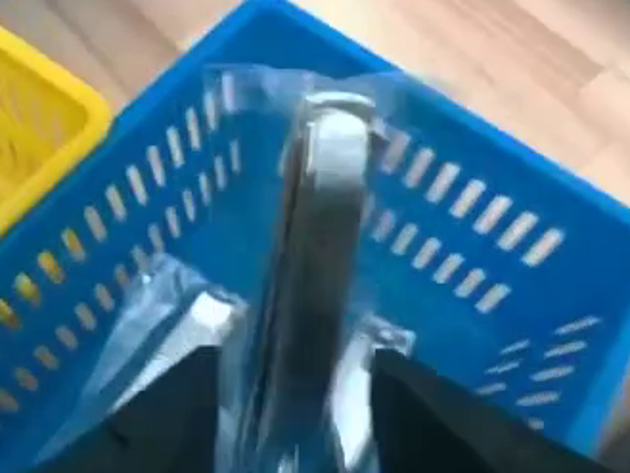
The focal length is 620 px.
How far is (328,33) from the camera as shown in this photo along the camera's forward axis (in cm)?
15.2

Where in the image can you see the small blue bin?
(485, 278)

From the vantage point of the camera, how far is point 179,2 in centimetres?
22.6

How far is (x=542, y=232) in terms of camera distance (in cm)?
15.0

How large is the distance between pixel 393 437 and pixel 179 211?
0.322 ft

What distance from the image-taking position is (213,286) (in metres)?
0.17

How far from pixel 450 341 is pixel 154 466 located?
0.13 meters

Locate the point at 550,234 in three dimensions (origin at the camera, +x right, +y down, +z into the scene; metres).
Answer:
(0.055, 0.000, 0.153)

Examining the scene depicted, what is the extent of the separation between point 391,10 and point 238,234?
0.11 m

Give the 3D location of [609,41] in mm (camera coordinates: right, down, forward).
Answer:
(109, -73, 249)

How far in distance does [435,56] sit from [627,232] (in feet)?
0.37

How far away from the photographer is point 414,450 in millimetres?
86

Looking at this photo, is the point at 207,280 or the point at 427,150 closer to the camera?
the point at 427,150

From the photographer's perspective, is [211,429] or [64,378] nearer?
[211,429]

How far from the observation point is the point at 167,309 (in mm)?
168

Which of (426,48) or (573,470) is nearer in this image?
(573,470)

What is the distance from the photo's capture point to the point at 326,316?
99mm

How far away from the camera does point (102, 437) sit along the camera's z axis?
0.220ft
